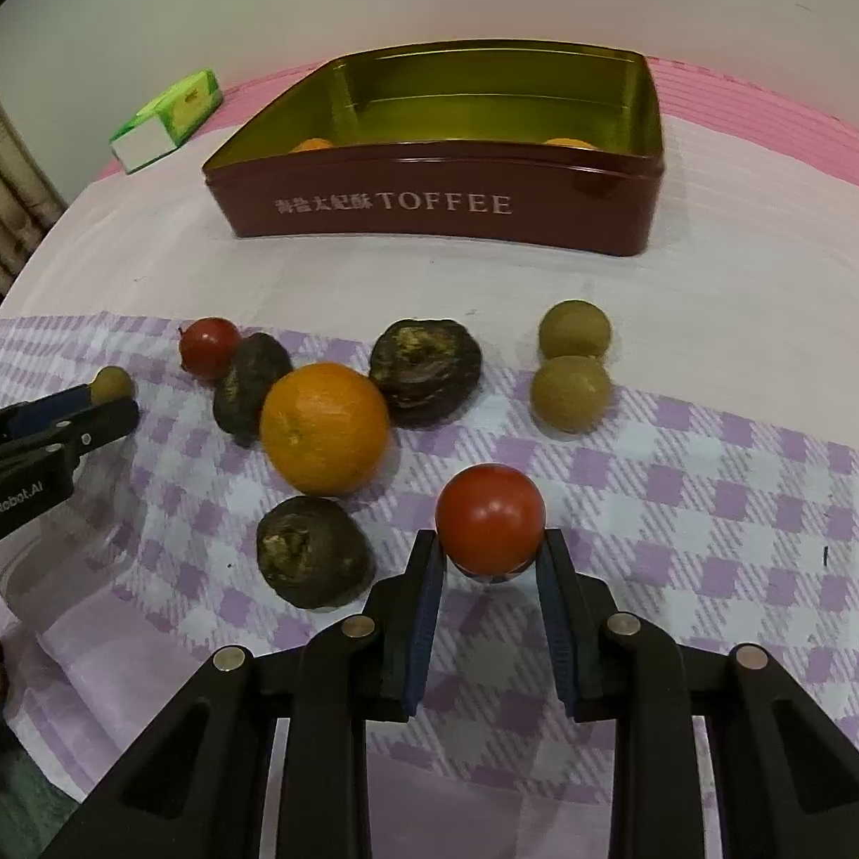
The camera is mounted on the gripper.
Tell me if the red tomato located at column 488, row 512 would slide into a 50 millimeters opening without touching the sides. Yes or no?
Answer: yes
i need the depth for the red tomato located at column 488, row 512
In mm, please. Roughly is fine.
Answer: 107
